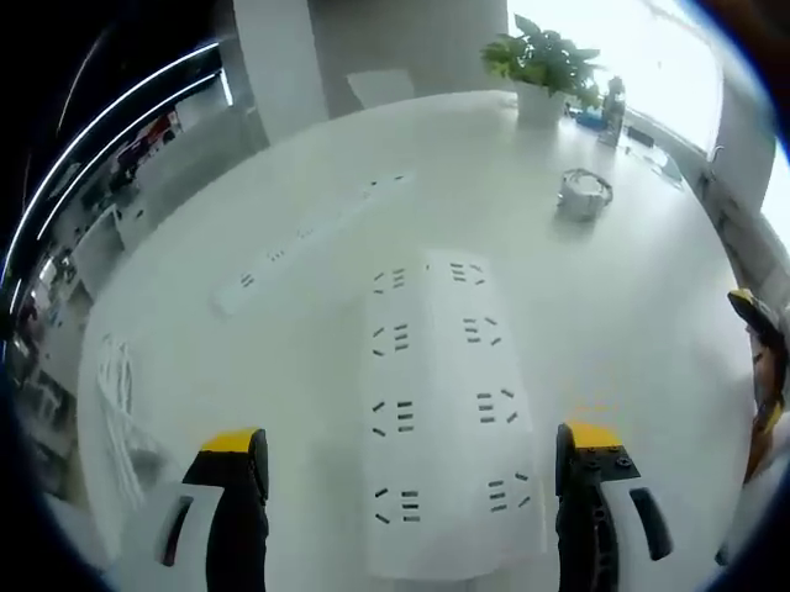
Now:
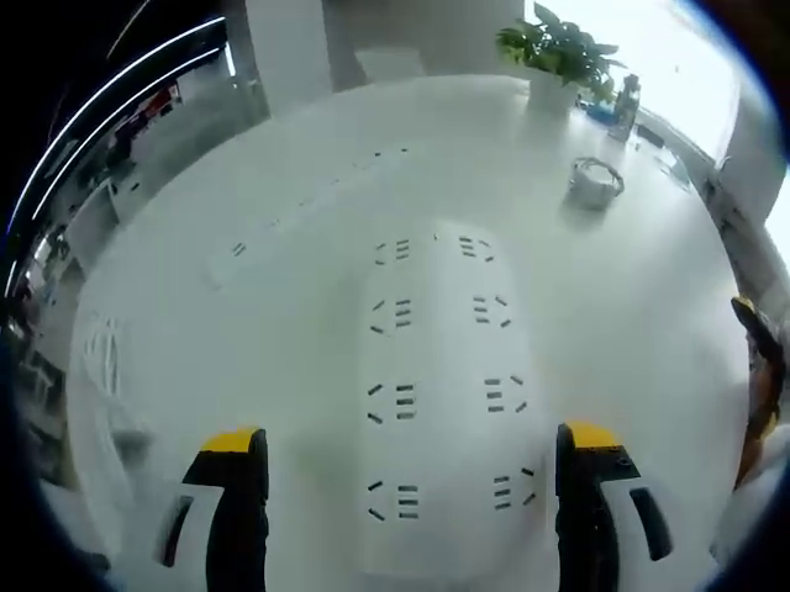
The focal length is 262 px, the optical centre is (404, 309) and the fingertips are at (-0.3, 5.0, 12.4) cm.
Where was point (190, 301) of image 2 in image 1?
[200, 329]
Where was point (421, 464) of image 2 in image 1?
[421, 472]
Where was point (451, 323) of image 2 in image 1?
[443, 344]
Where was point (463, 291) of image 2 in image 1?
[454, 314]
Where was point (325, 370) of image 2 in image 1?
[330, 391]
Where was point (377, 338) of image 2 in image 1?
[377, 361]
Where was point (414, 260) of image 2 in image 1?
[409, 288]
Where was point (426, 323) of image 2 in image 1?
[421, 345]
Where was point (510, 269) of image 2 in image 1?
[500, 289]
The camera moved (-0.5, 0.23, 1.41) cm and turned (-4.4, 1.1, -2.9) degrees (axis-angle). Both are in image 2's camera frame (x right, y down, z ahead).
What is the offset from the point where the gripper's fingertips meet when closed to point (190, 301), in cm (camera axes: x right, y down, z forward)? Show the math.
Same point in image 1: (200, 329)
Lens distortion: too large to triangulate
Depth by eye ≈ 18.5 cm
Right of the camera ≈ -20.1 cm
Down from the camera ≈ -0.7 cm
From the fingertips = (right, down, depth) - fingertips = (-20.1, -0.7, 18.5) - (-0.3, 5.0, 12.4) = (-19.8, -5.7, 6.1) cm
Between the fingers? no
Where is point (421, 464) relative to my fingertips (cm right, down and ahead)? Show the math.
Same point in image 1: (421, 472)
Lens distortion: too large to triangulate
Depth by eye ≈ 9.5 cm
Right of the camera ≈ 0.7 cm
Down from the camera ≈ 6.5 cm
From the fingertips = (right, down, depth) - fingertips = (0.7, 6.5, 9.5) - (-0.3, 5.0, 12.4) = (1.0, 1.5, -2.9) cm
Between the fingers? maybe
